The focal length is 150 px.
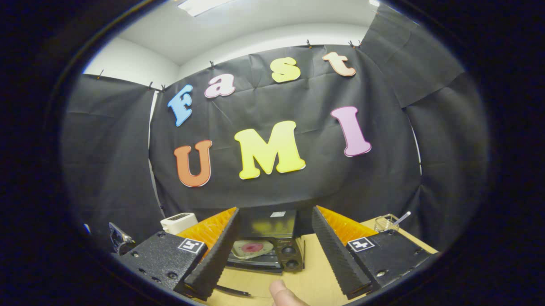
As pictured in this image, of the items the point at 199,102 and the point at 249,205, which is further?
the point at 199,102

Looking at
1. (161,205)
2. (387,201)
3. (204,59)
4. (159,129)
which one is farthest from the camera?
(204,59)

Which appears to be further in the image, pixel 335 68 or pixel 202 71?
pixel 202 71

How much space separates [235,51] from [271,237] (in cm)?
163.5

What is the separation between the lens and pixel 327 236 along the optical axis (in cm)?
9.2

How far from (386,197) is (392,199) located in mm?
53

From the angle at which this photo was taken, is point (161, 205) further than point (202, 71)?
No

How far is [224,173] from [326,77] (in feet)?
2.899

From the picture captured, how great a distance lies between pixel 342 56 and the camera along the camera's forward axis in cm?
71.9

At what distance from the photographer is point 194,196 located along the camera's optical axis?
76.8 centimetres

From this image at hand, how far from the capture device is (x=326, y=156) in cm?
69.7

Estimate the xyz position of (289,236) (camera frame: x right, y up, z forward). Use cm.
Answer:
(4.3, -23.8, 30.7)

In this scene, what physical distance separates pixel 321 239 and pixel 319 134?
679 mm

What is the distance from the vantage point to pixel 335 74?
724 mm

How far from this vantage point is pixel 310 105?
74.7 centimetres

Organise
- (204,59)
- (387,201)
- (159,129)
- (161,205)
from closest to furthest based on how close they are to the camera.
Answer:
(387,201) → (161,205) → (159,129) → (204,59)

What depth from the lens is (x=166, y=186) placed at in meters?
0.757

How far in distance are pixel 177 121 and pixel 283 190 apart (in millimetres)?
870

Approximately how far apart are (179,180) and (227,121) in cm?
53.6

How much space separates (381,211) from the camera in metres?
0.586

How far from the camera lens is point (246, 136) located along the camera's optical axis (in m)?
0.790

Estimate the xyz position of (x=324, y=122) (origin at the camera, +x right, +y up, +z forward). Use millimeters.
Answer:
(278, 186, 728)

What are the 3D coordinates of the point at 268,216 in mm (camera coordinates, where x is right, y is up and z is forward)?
(-15, -269, 496)
